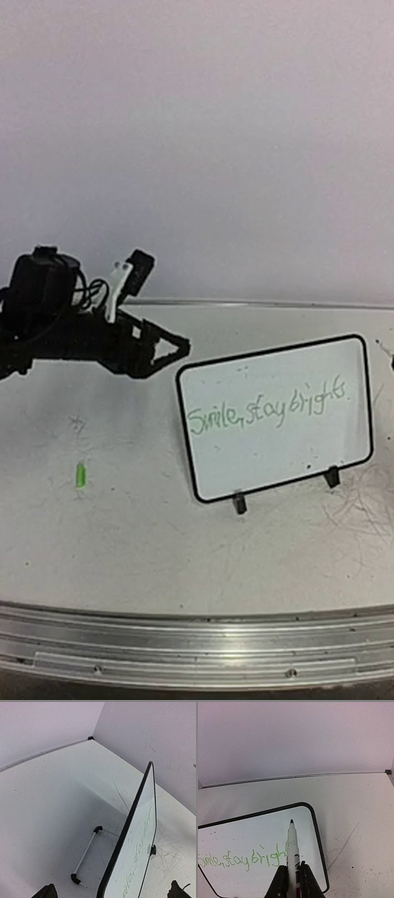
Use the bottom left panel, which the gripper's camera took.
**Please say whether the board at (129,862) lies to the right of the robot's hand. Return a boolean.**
True

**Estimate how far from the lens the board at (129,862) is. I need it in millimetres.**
207 mm

